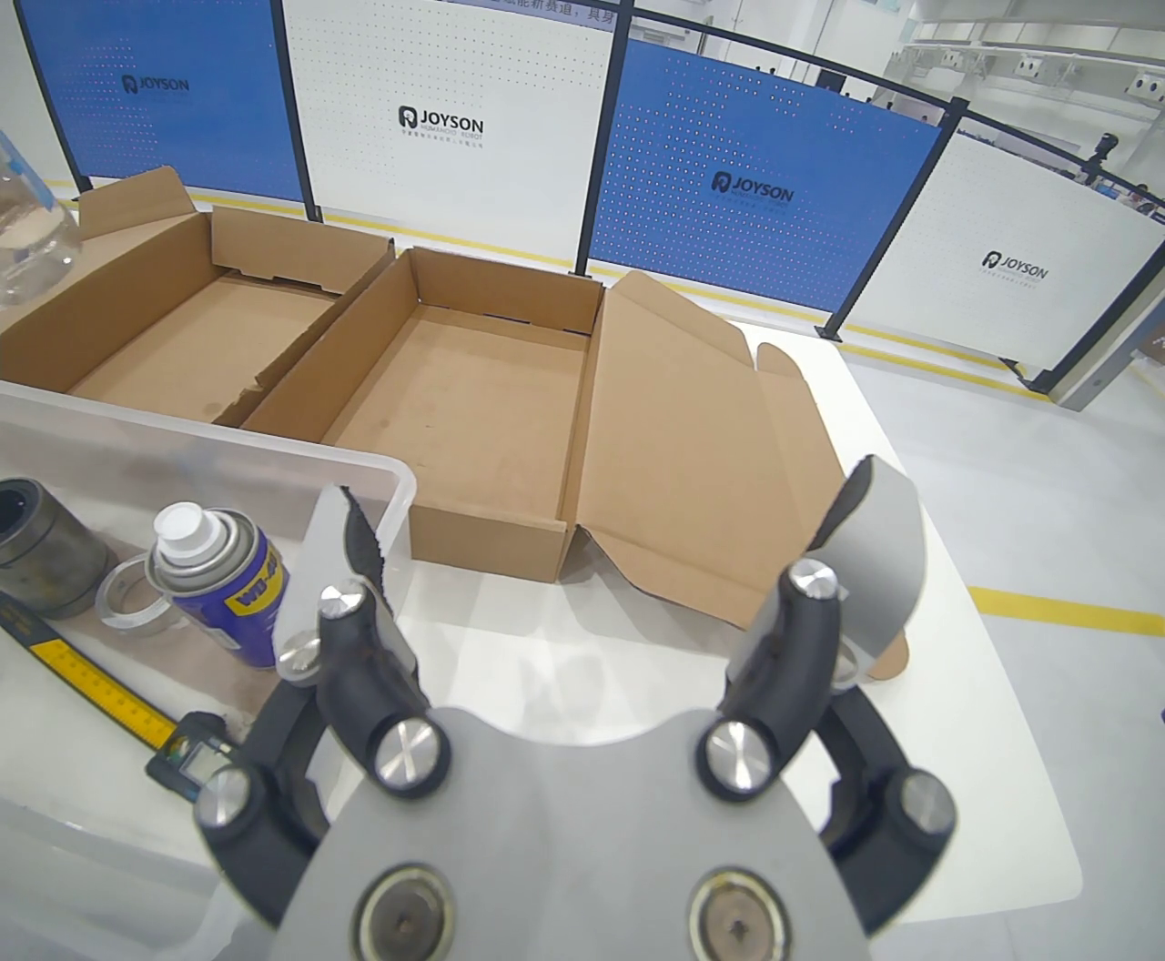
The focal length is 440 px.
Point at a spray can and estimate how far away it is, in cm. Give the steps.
Location: (212, 561)
Edges: (192, 618), (263, 532)
Span in the image = √((263 − 192)² + (618 − 532)²) = 112 px
True span ≈ 4.5 cm
Depth = focal length × true span / span in the image = 440 × 4.5 / 112 = 17.7 cm
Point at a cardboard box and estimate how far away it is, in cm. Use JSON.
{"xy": [540, 405], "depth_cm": 41.4}
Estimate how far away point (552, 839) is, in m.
0.051
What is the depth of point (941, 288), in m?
2.201
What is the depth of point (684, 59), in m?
1.705
